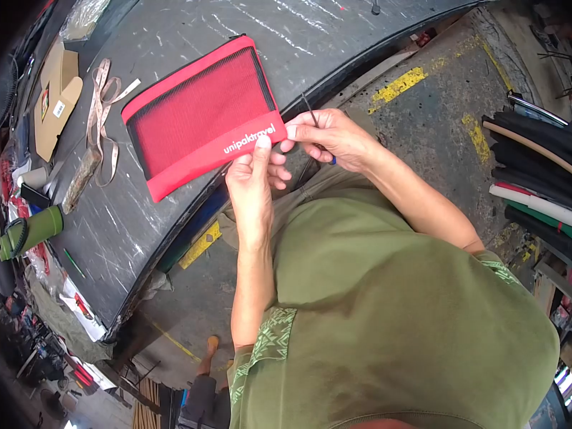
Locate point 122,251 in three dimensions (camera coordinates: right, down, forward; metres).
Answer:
(-0.387, 0.082, 0.406)

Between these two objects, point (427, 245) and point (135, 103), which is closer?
point (427, 245)

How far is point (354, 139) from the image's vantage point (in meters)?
0.261

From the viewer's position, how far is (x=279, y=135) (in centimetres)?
27.6

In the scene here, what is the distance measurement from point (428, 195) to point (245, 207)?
26.0 cm

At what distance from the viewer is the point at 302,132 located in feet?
0.885

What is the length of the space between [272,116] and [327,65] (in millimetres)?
115

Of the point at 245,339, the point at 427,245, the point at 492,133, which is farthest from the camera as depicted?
the point at 492,133

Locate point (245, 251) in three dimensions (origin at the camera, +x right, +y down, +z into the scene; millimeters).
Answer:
(-58, 52, 306)

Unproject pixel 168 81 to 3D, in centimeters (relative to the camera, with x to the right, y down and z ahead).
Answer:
(-17.8, -20.0, 25.0)

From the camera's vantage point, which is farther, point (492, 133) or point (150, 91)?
point (492, 133)

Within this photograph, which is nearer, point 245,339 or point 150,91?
point 150,91

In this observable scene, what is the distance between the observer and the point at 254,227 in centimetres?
29.1

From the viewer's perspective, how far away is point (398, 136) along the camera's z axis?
1047 millimetres

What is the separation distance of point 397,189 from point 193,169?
0.979 ft

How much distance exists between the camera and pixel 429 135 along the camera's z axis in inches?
39.71

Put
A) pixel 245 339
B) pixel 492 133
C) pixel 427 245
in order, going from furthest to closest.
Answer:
pixel 492 133 > pixel 245 339 > pixel 427 245

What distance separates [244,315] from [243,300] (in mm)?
29

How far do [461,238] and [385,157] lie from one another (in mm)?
179

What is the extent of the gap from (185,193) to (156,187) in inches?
2.13

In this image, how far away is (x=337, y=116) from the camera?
27.2 centimetres

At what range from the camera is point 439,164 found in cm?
105.7

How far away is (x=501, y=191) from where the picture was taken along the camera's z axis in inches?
40.30
